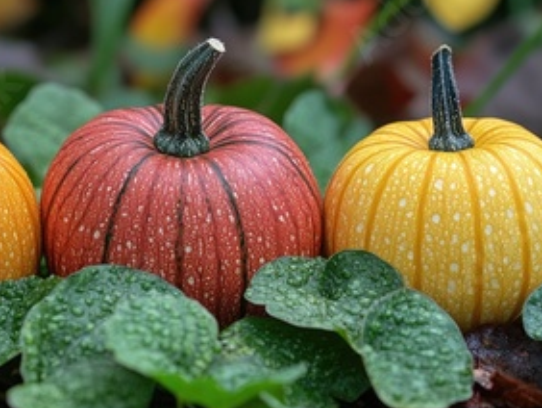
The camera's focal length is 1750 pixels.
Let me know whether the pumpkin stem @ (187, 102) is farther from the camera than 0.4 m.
Yes

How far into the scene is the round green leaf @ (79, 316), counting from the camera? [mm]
574 mm

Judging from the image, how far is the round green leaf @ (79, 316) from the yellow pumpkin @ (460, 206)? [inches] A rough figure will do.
5 in

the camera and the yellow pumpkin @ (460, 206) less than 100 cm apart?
Yes

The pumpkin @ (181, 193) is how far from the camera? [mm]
597 mm

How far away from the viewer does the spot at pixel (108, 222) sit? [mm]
602 mm

